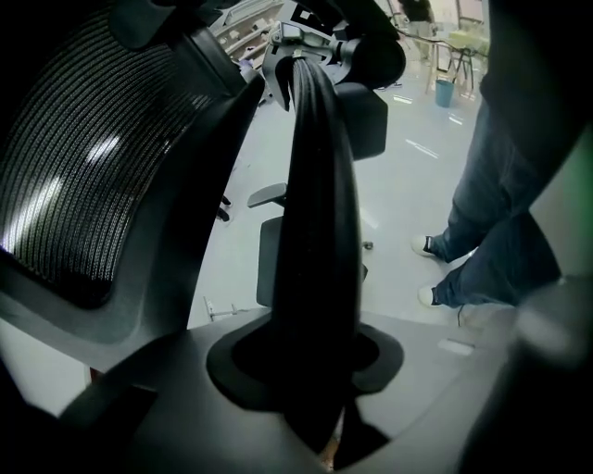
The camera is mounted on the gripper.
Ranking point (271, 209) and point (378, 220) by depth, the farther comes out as point (271, 209).
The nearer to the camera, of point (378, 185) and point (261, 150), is point (378, 185).
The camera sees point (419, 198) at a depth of 843 millimetres.
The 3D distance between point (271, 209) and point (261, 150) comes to 1402 millimetres.
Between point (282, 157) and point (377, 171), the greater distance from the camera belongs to point (282, 157).
